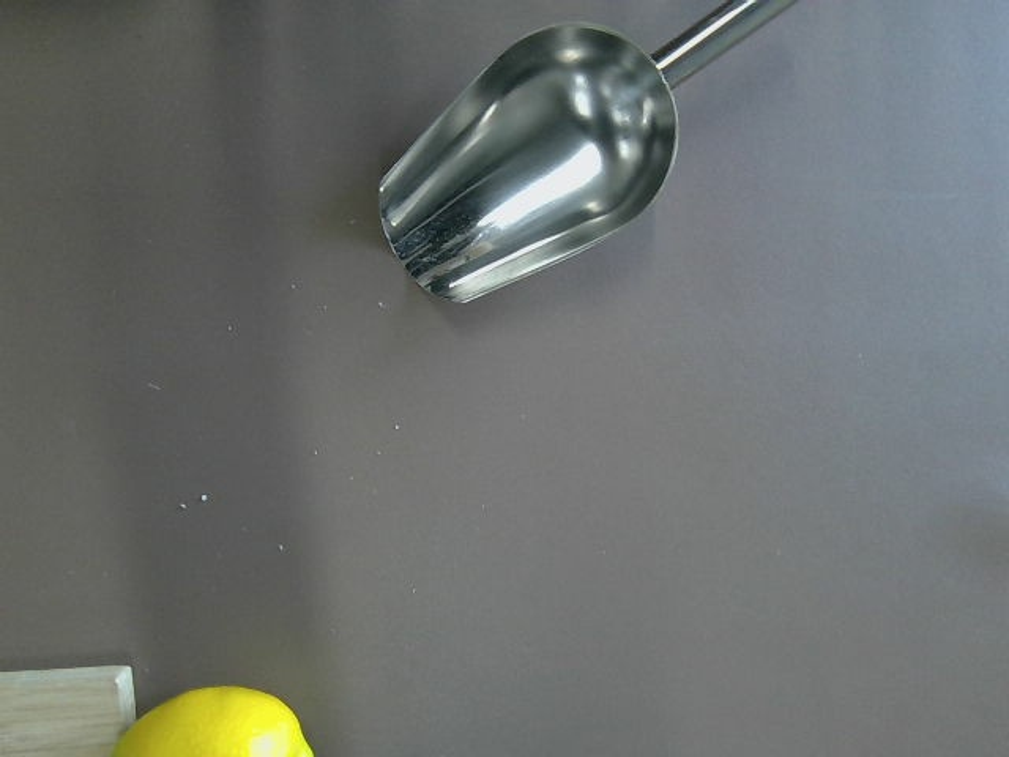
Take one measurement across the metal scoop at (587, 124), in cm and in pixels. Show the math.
Real size ≈ 9.3 cm
Endpoints: (509, 49), (658, 192)
Apparent size = sqrt((658 - 509)^2 + (192 - 49)^2) = 207 px
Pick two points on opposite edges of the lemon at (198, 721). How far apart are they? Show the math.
Real size ≈ 7.4 cm
Endpoints: (136, 721), (298, 721)
Apparent size = 298 - 136 = 162 px
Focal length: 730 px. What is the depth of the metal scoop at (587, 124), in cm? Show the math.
Distance from the camera = focal length * real size / apparent size = 730 * 9.3 / 207 = 32.8 cm
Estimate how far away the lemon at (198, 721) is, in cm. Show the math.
Distance from the camera = focal length * real size / apparent size = 730 * 7.4 / 162 = 33.3 cm
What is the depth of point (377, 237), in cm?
36.5
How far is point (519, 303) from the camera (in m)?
0.374
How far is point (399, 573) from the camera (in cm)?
37.8
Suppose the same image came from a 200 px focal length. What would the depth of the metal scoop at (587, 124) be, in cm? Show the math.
Distance from the camera = focal length * real size / apparent size = 200 * 9.3 / 207 = 9.0 cm
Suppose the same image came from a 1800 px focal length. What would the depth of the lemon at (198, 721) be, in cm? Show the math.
Distance from the camera = focal length * real size / apparent size = 1800 * 7.4 / 162 = 82.2 cm
